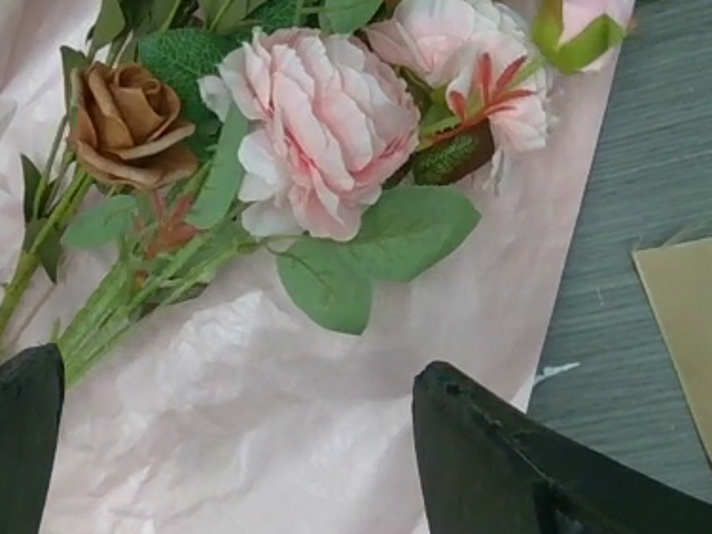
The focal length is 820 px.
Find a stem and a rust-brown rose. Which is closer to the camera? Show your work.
Stem: pixel (63, 213), depth ≈ 36.7 cm
Rust-brown rose: pixel (129, 129), depth ≈ 26.9 cm
Comparison: 26.9 < 36.7
Closer to the camera: rust-brown rose
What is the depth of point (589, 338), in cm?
29.8
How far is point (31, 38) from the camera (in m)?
0.377
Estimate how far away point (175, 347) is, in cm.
35.5
